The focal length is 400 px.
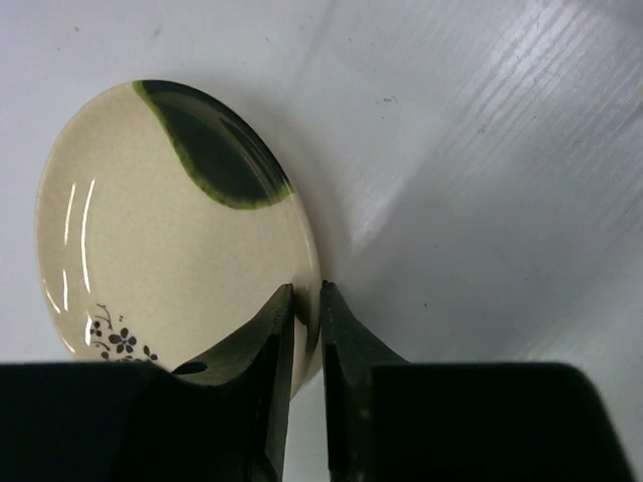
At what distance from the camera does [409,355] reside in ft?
0.48

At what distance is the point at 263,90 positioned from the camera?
0.496ft

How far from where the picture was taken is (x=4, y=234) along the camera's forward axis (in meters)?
0.22

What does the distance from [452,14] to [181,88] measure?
0.10m

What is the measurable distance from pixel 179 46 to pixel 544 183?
14.7 centimetres

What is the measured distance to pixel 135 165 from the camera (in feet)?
0.56

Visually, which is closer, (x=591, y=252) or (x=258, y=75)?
(x=591, y=252)

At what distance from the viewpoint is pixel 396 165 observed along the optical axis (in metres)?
0.14

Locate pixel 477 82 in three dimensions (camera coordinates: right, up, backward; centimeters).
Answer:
(4.9, 5.1, -12.4)

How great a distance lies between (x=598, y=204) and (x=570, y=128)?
0.02 m

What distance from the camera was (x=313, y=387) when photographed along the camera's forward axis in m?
0.16

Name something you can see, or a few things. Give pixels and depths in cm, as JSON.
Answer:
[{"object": "cream plate", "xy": [162, 242], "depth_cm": 17.5}]

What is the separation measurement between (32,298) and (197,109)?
0.507 feet

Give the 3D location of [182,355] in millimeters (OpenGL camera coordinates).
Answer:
(-65, -51, -181)

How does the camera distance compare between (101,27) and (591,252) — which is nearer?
(591,252)

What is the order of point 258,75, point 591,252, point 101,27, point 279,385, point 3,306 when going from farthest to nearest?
point 3,306 > point 101,27 > point 258,75 > point 591,252 > point 279,385

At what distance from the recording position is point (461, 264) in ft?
0.44

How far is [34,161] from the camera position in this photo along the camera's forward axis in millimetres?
203
